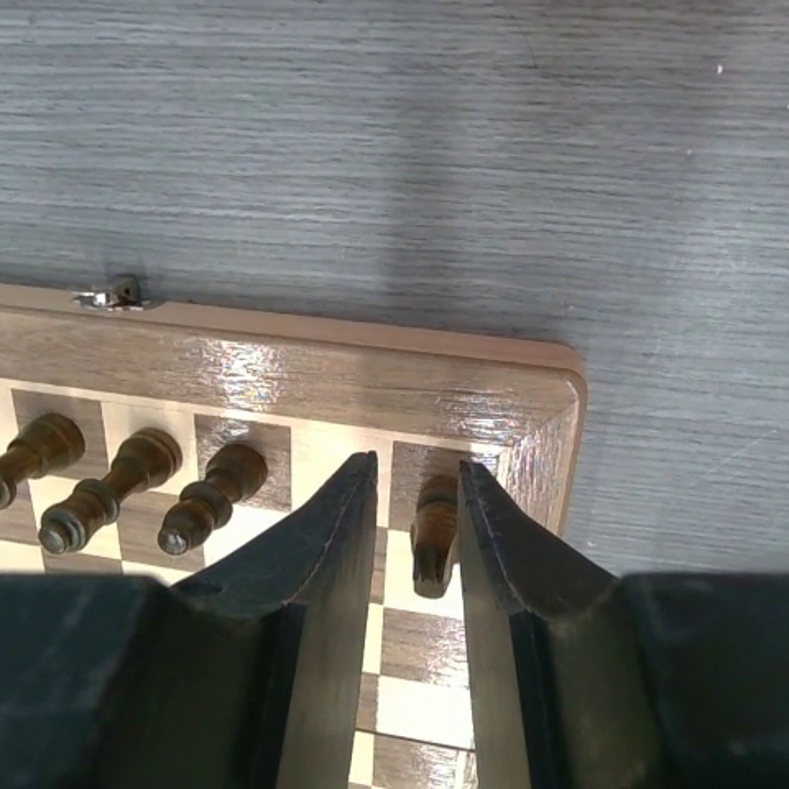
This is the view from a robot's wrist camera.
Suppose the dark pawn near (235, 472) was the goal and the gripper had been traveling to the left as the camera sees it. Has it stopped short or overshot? Stopped short
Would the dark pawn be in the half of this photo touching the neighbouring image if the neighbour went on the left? Yes
